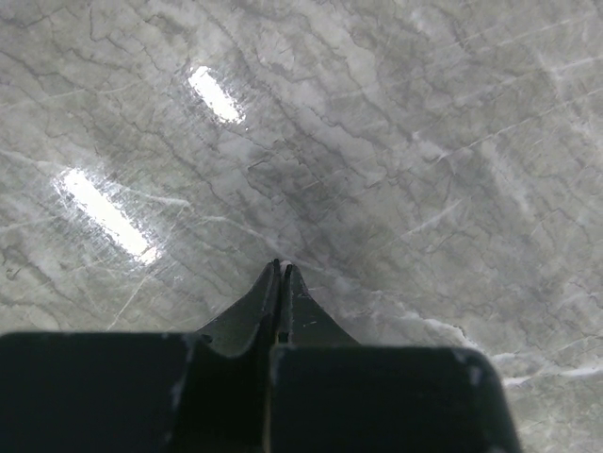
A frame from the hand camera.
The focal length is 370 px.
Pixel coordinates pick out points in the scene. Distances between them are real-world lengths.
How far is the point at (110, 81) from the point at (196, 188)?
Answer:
around 0.048 m
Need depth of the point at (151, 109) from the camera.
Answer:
around 0.135 m
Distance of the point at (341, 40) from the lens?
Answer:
around 0.137 m
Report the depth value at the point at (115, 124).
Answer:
around 0.134 m
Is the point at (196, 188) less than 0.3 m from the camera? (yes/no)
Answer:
yes
